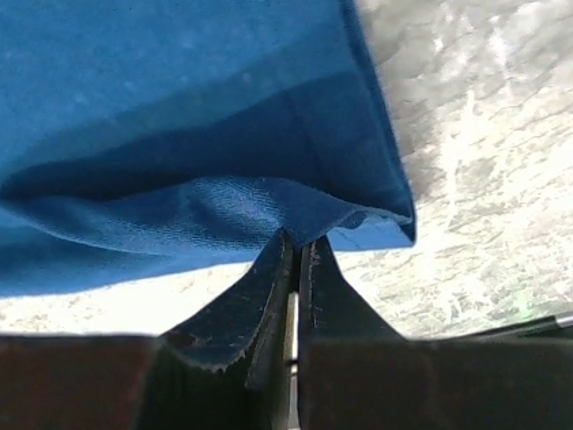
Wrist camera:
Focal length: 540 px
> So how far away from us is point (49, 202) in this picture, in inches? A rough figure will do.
Approximately 9 in
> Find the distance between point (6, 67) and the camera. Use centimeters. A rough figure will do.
Approximately 17 cm
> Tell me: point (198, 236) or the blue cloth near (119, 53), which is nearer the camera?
The blue cloth near (119, 53)
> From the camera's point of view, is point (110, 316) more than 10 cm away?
Yes
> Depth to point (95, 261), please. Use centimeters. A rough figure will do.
Approximately 25 cm
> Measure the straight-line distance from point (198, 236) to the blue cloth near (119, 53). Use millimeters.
Approximately 73 mm
